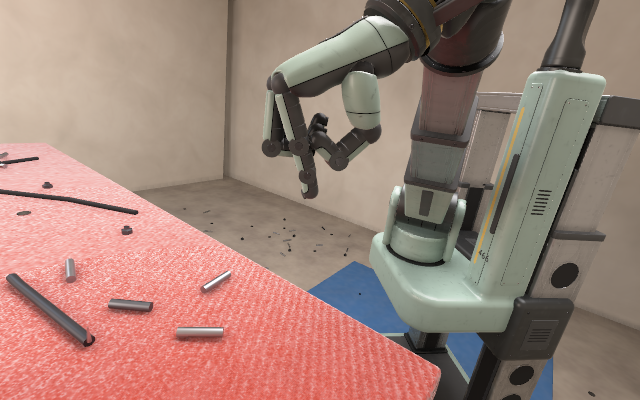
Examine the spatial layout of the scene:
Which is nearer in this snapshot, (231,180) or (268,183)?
(268,183)

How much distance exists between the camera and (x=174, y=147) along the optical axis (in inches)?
133.90

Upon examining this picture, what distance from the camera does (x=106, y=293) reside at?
0.56 meters

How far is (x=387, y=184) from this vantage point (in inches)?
110.52

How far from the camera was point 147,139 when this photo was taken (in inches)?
124.08

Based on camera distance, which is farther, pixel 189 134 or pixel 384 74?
pixel 189 134

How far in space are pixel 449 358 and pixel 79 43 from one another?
3.35 meters

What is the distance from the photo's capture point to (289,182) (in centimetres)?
352.3

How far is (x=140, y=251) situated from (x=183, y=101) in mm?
3071

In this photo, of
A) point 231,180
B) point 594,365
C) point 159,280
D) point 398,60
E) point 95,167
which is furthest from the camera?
point 231,180

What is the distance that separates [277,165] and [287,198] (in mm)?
398

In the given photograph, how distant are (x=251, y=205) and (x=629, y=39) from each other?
3.02 m

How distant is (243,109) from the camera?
3.77m

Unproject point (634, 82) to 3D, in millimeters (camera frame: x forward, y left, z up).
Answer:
(1779, -1800, 673)

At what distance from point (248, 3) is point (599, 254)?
3876 mm

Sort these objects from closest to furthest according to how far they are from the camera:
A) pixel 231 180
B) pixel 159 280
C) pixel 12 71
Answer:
pixel 159 280 → pixel 12 71 → pixel 231 180

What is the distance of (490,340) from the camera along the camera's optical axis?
74.3 centimetres

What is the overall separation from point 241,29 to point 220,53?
0.37m

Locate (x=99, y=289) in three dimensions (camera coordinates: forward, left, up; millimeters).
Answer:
(565, 401, -163)

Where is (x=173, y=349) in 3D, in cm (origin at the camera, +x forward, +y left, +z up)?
(45.9, 21.7, -22.1)

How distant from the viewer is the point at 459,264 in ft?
2.67

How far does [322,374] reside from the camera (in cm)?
45.0
